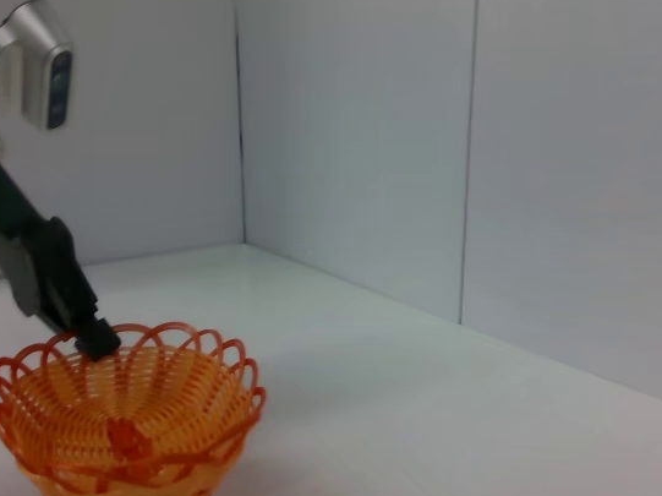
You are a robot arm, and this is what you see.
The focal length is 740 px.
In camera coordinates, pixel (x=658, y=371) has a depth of 507 millimetres.
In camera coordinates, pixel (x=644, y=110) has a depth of 486 millimetres.
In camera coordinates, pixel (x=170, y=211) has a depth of 908 millimetres.
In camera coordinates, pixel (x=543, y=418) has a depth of 486 millimetres.
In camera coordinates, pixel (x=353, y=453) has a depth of 440 millimetres.
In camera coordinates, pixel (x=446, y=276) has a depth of 665 millimetres.
